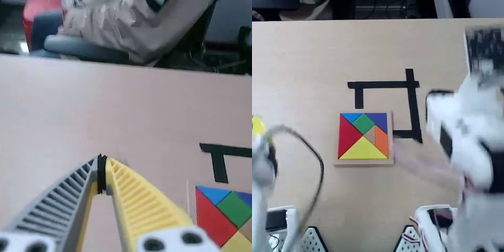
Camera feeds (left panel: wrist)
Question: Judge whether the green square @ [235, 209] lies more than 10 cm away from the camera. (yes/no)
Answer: Yes.

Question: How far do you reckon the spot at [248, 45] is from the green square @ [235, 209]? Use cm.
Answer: Just about 146.8 cm.

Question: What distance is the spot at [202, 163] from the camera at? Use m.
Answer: 0.387 m.

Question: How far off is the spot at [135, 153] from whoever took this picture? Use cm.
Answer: The depth is 39.7 cm.

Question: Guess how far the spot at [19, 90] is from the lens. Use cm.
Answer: Estimated at 49.0 cm.

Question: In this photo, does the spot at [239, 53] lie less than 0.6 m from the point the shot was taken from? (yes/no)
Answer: No.

